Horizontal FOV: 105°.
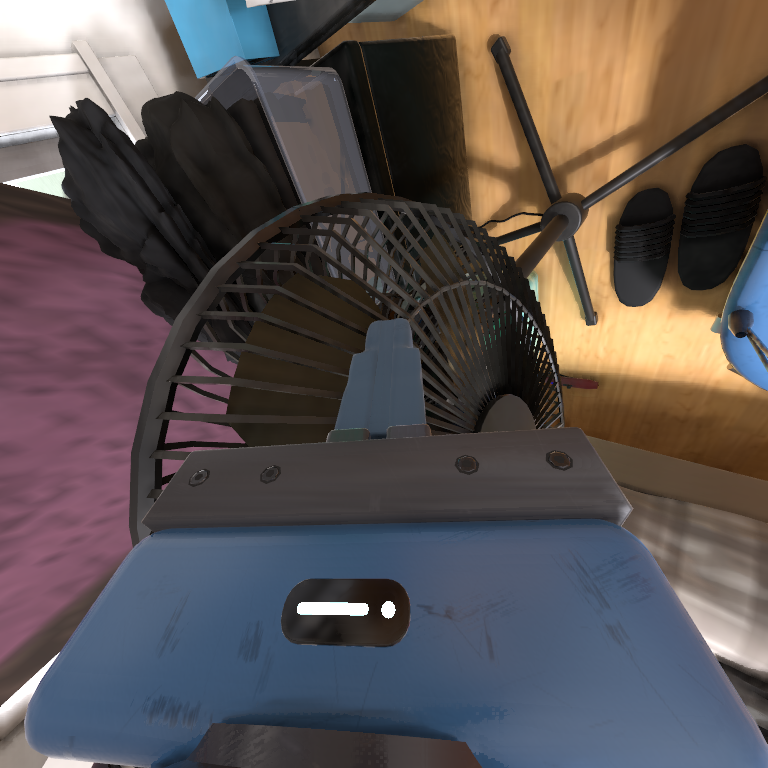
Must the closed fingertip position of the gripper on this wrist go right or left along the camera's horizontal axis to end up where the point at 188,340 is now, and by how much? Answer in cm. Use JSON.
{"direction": "left", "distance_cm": 10.4}

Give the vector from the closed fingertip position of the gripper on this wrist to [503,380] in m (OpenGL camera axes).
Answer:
(0.088, -0.018, -0.073)

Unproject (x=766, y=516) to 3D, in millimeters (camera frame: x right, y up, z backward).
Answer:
(850, -294, -651)

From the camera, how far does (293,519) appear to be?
57 mm

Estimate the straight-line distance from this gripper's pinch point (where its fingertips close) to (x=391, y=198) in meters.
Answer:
0.155

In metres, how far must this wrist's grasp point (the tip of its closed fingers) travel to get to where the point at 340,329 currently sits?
0.078

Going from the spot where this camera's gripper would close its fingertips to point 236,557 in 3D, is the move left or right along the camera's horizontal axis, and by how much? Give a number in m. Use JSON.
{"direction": "left", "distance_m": 0.030}

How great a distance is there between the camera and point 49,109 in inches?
20.83

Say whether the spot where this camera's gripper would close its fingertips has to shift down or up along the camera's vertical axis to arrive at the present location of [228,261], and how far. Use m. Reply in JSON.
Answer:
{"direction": "up", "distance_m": 0.047}

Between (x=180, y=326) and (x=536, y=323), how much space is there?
276mm

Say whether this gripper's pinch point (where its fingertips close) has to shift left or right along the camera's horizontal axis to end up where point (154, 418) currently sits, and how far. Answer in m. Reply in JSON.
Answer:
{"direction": "left", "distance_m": 0.114}

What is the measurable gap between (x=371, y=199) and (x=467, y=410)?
6.48 inches

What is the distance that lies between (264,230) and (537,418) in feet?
0.853

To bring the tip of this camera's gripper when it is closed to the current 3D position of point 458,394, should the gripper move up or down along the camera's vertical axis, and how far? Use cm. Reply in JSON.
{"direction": "down", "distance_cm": 2.8}

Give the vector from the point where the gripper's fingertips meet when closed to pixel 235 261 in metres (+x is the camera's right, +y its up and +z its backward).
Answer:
(-0.087, 0.048, -0.011)

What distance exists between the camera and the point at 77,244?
0.568 m

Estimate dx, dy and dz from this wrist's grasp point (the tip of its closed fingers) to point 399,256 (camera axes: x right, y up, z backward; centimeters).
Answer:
(3.2, 27.6, -53.0)

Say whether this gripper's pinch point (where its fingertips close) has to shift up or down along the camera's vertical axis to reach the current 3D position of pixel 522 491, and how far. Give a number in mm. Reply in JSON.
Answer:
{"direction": "down", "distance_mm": 41}

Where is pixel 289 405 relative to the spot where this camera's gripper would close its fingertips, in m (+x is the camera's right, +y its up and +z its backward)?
(-0.060, -0.034, -0.022)

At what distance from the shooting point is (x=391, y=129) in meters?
0.582
